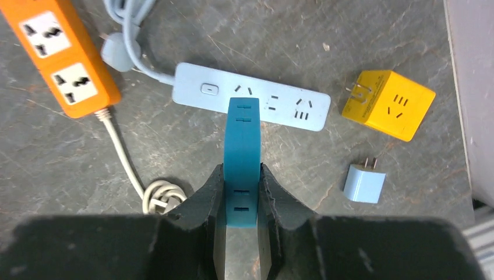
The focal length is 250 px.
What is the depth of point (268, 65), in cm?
29.5
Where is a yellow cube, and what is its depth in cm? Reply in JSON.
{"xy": [390, 101], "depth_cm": 25.7}
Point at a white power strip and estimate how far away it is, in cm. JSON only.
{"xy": [293, 107], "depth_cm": 28.2}
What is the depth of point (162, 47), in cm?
27.9
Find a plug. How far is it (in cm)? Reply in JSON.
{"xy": [362, 189], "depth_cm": 31.7}
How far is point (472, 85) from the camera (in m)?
0.323
